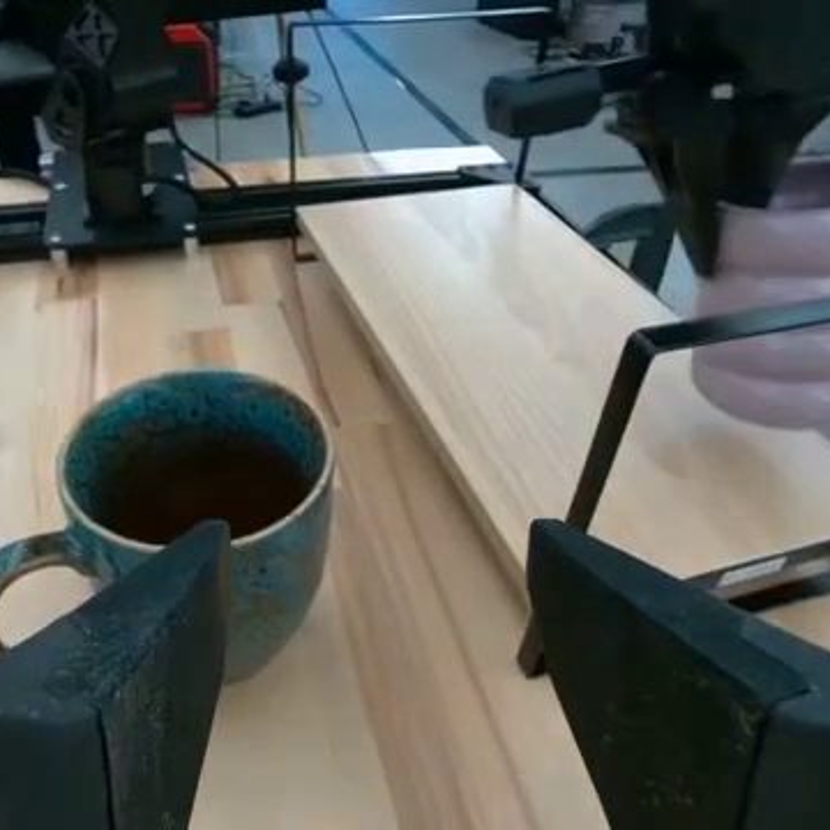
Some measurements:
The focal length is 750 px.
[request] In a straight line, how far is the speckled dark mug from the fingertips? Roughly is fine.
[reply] 0.21 m
